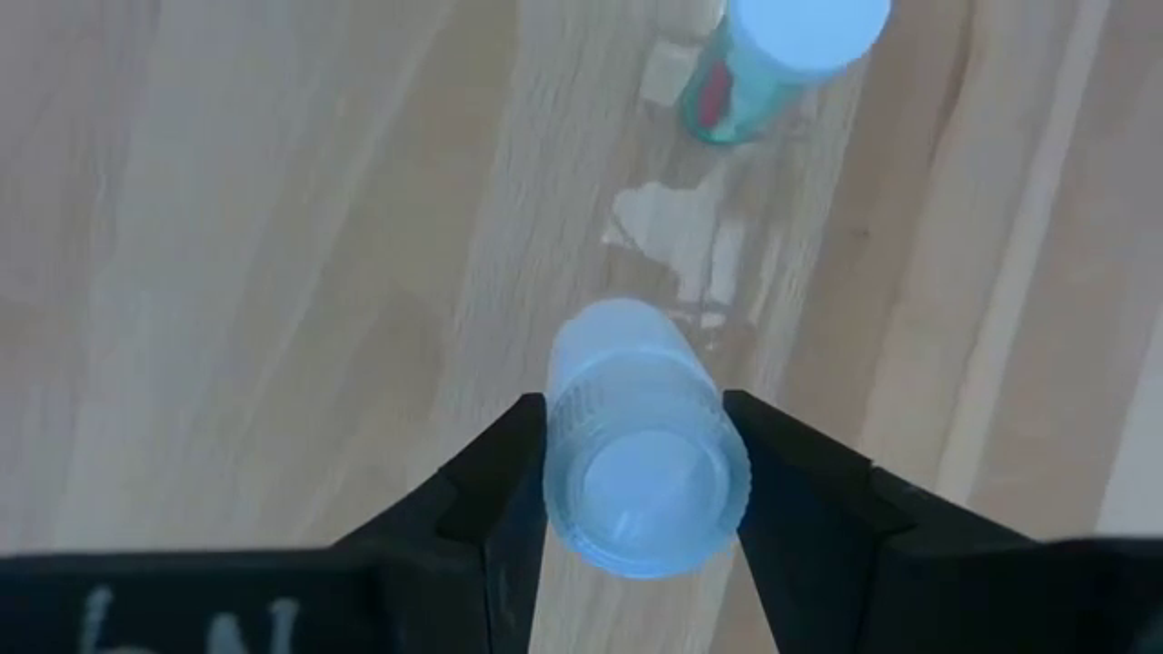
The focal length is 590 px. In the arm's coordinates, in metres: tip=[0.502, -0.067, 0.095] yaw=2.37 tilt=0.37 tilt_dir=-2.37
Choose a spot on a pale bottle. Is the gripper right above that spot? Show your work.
Pale bottle: pixel (642, 455)
Going straight down, the gripper lands at: (638, 421)
Error right in the picture ≈ -0.002 m
Error up in the picture ≈ -0.001 m
Picture right, in the arm's axes = (cos(yaw), sin(yaw)) = (cos(2.37), sin(2.37)) = (-0.717, 0.697)
Picture up, in the arm's axes = (-sin(yaw), cos(yaw)) = (-0.697, -0.717)
Move = error right × picture right + error up × picture up = -0.002 × (-0.717, 0.697) + (-0.001) × (-0.697, -0.717) = (0.002, -0.001) m
Goal = tip + move = (0.502, -0.067) + (0.002, -0.001) = (0.504, -0.068) m
Distance to move = √(0.002² + (-0.001)²) = 0.002 m
Lined up (within 0.02 m)? 0.002 < 0.02, so yes
